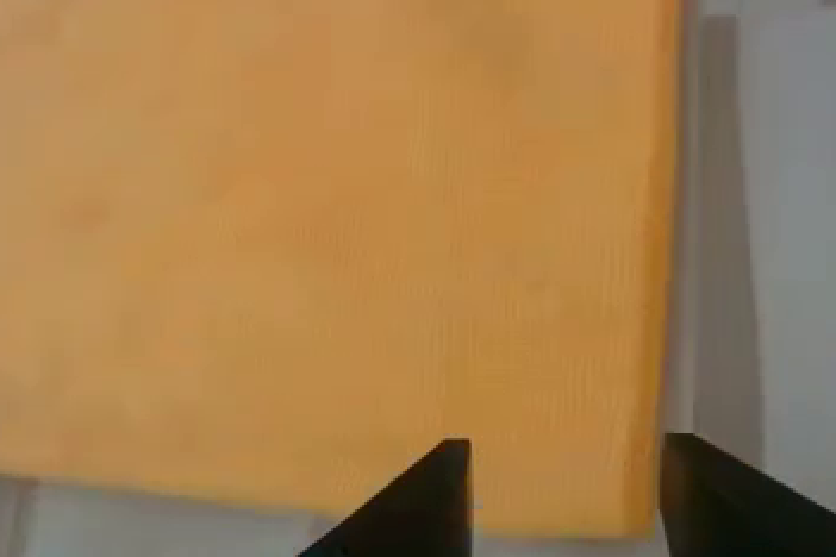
- Q: in the tool frame, how should the end effector translate to align with the orange towel at (222, 236)? Use millimetres.
- Left: 85 mm / up: 9 mm
- How much does the wrist need to advance for the fingertips to be even with the orange towel at (222, 236)? Use millimetres.
- About 113 mm
